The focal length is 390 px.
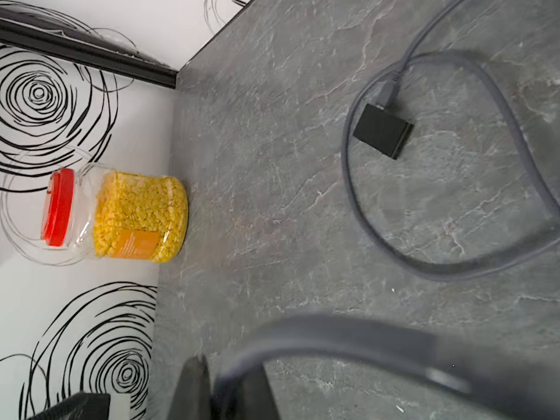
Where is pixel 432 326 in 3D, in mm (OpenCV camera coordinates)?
(96, 68, 285)

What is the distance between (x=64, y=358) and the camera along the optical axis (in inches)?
25.88

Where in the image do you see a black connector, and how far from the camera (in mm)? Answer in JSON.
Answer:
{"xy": [383, 131], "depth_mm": 308}

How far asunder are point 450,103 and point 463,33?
0.149 ft

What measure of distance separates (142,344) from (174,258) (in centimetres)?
20.5

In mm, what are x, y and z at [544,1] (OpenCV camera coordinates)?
(152, -115, 240)

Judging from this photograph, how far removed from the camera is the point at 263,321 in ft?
1.422

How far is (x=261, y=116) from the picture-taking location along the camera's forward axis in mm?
472

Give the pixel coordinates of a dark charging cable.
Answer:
(341,337)

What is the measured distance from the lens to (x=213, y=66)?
60.0 cm

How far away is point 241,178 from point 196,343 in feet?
0.732

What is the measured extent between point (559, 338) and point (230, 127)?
15.96 inches

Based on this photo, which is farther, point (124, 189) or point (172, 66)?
point (172, 66)

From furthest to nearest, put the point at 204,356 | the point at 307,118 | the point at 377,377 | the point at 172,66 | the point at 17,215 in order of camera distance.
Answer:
1. the point at 172,66
2. the point at 17,215
3. the point at 204,356
4. the point at 307,118
5. the point at 377,377

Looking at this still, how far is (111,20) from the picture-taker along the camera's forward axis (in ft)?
2.082

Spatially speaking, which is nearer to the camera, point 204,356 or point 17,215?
point 204,356

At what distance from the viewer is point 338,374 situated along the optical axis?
34.6 cm

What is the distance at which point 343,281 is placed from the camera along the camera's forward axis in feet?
1.139

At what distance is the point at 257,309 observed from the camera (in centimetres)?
44.2
